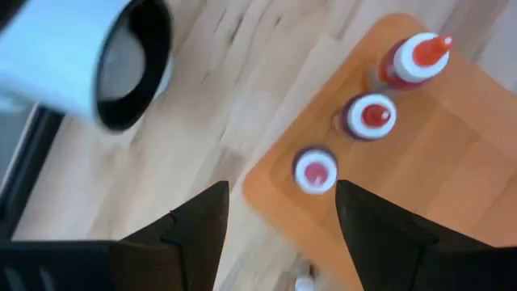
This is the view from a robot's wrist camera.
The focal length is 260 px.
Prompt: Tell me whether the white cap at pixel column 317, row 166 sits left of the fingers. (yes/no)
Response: no

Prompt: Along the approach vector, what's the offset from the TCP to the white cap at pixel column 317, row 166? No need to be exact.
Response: 2 inches

